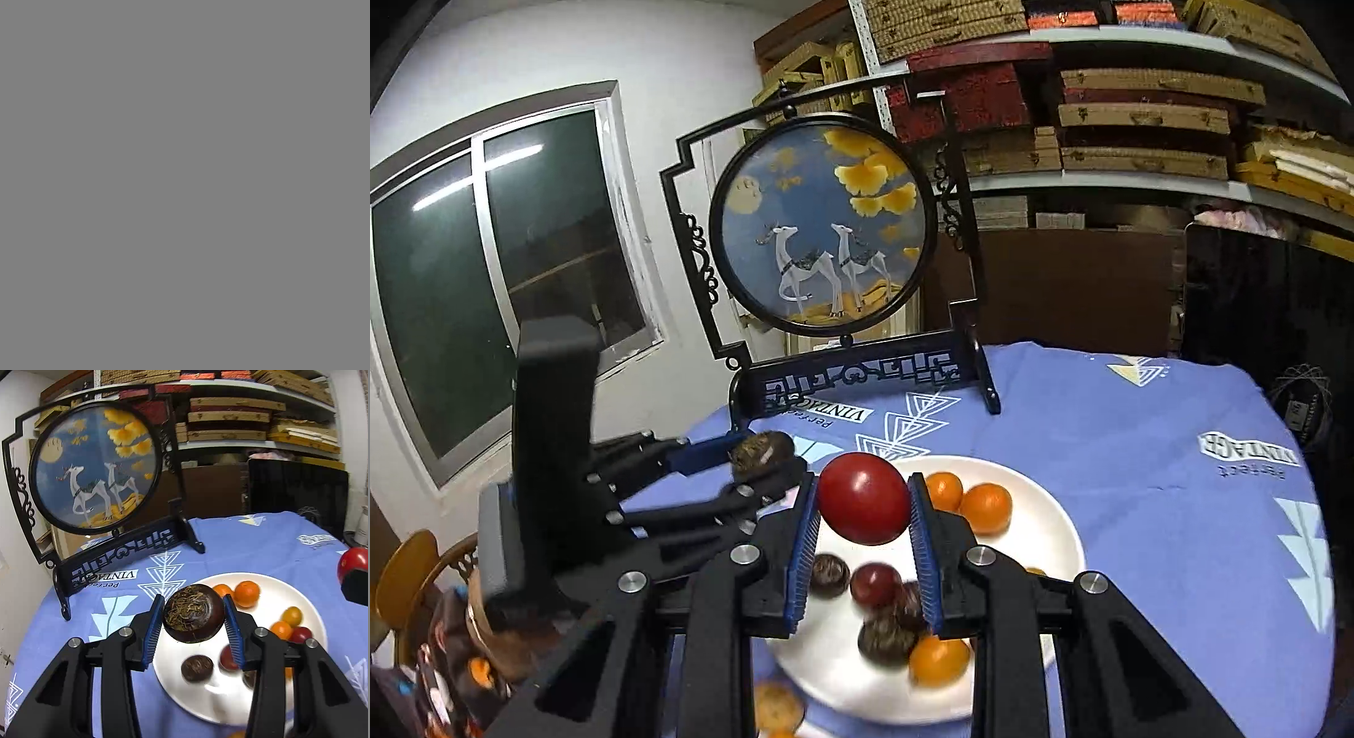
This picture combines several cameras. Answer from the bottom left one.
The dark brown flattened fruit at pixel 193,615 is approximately 1.5 inches in width.
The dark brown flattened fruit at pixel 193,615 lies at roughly 3.9 inches from the camera.
